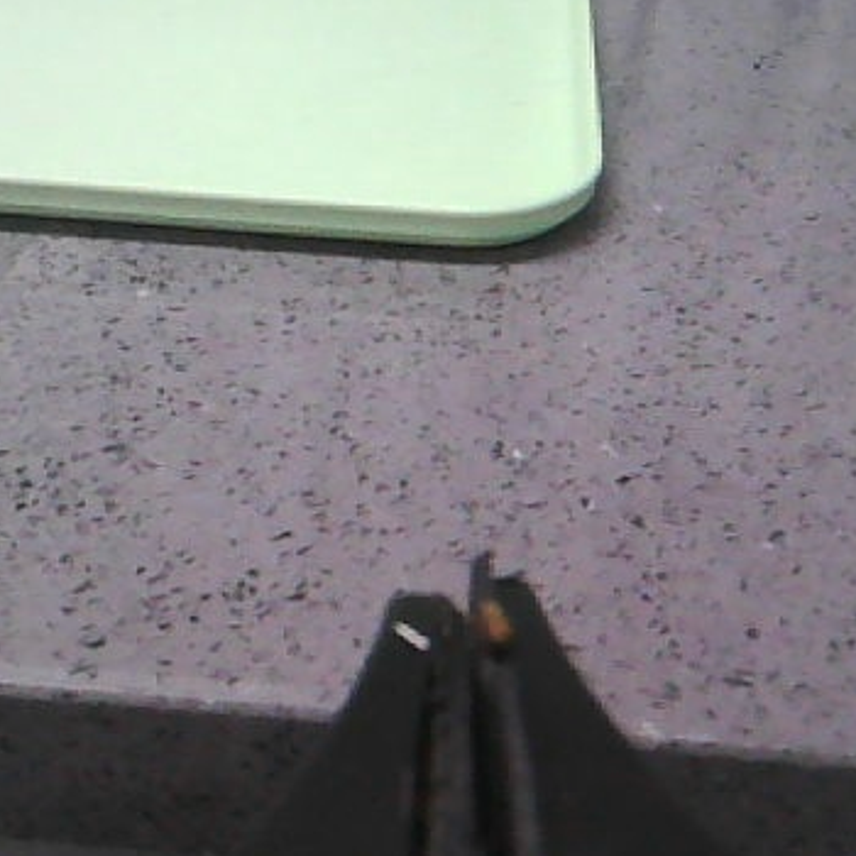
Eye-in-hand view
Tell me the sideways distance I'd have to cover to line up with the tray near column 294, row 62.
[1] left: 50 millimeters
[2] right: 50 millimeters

1

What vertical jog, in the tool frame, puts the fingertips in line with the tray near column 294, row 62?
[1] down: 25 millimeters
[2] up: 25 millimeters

2

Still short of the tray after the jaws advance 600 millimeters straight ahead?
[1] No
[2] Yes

1

